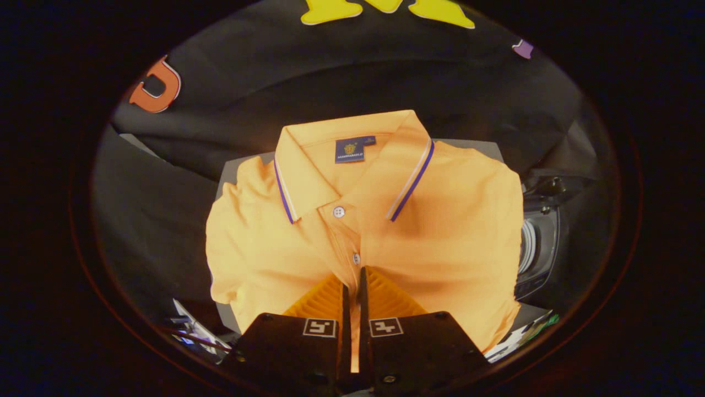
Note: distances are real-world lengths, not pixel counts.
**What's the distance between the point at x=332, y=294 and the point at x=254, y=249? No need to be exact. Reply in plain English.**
About 10 centimeters apart.

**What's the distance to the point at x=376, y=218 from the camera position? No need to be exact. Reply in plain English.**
14 centimeters.

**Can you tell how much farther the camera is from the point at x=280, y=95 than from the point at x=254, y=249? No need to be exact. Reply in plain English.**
Depth difference is 21 centimeters.

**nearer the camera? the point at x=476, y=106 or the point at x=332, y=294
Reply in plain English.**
The point at x=332, y=294 is nearer the lens.

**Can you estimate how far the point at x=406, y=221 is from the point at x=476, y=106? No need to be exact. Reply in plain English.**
Somewhere around 63 centimeters.

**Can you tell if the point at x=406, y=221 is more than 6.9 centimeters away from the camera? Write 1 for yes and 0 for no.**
1

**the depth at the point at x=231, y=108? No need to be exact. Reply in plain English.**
It's about 35 centimeters away.

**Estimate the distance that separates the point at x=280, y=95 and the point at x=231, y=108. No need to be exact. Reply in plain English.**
It's about 17 centimeters.

